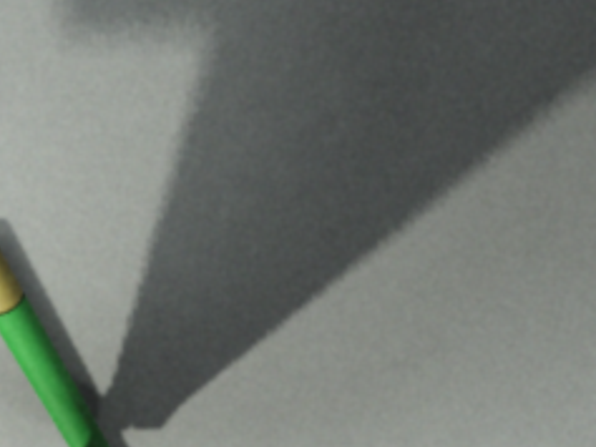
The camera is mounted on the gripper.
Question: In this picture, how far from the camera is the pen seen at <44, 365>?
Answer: ~12 cm

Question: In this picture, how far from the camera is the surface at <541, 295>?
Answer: ~15 cm

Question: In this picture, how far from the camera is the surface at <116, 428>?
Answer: ~14 cm

